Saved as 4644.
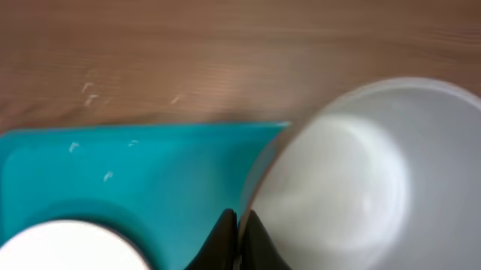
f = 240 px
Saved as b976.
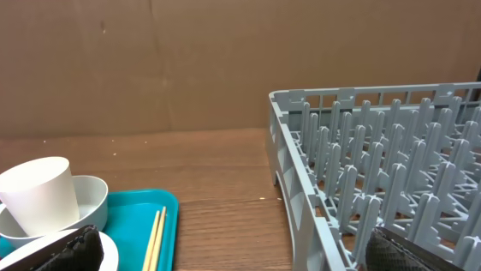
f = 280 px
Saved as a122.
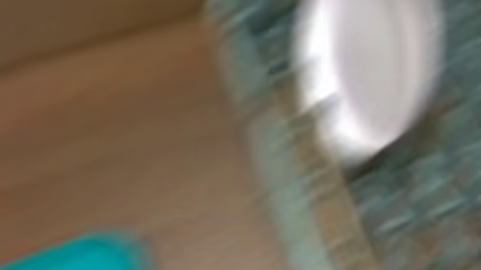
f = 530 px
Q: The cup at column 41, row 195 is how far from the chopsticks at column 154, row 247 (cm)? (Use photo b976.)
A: 13.5 centimetres
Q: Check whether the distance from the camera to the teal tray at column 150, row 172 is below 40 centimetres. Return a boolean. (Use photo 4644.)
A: true
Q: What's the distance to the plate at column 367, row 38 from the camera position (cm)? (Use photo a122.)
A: 46.6 centimetres
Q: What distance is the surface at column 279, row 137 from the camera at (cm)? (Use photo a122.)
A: 50.3 centimetres
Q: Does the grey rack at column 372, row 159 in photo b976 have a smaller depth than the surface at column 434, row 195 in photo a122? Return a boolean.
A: true
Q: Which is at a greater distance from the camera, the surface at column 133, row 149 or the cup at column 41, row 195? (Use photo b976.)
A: the surface at column 133, row 149
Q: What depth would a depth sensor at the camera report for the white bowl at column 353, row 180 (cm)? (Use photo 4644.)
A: 12.5 centimetres
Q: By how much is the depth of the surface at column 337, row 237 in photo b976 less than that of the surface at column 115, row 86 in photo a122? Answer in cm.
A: 42.0 centimetres
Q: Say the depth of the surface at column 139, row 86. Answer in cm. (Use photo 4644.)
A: 26.3 centimetres
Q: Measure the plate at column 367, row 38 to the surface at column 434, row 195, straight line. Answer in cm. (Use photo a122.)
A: 17.1 centimetres
